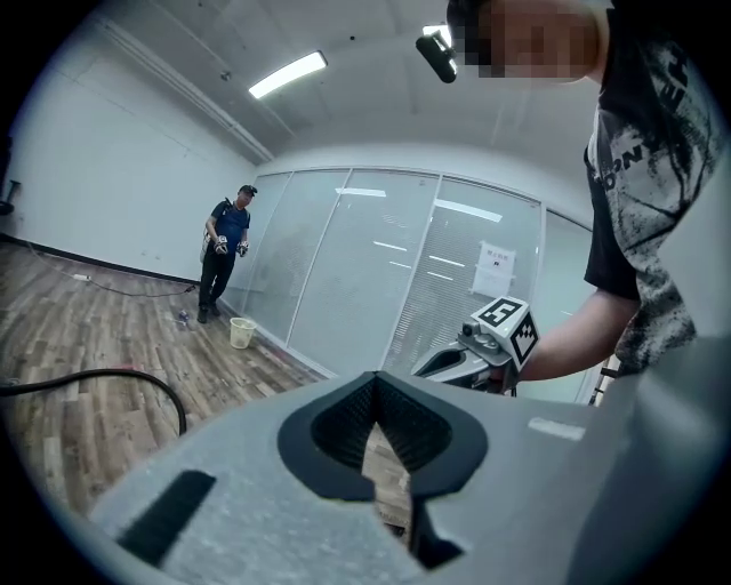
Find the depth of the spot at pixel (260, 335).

6.2 feet.

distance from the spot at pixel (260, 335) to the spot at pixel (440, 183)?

8.7 feet.

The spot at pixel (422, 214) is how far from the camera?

5.1 feet.

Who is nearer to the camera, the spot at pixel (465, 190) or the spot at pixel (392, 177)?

The spot at pixel (465, 190).

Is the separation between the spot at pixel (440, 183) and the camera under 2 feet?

No.

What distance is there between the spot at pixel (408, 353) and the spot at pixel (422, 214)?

4.3 feet.

